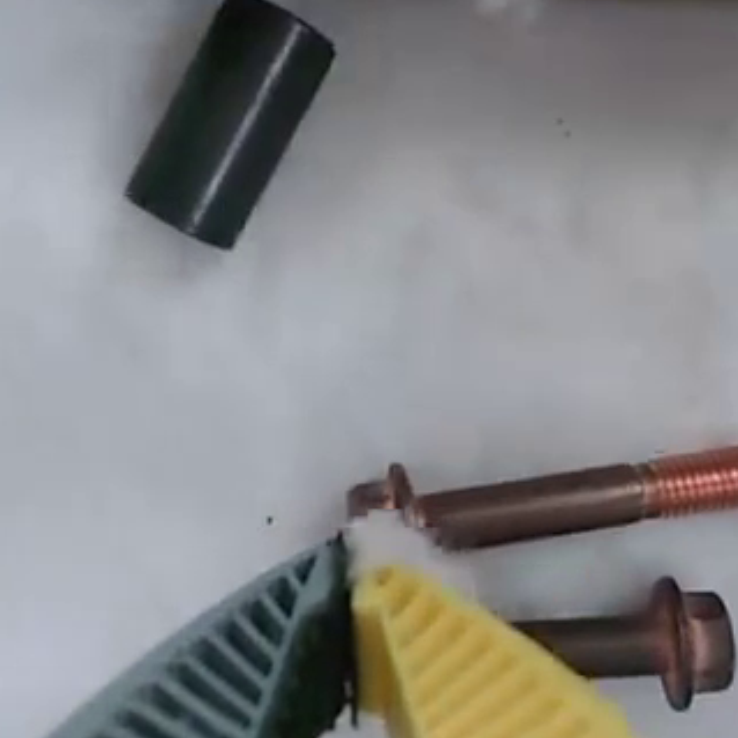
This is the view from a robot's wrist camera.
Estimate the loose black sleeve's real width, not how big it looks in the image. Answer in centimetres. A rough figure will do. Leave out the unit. 2
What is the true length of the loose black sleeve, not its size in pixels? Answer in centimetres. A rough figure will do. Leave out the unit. 4
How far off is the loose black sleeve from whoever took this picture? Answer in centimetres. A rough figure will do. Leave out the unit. 16
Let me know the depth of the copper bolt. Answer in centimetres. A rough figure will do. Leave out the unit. 17
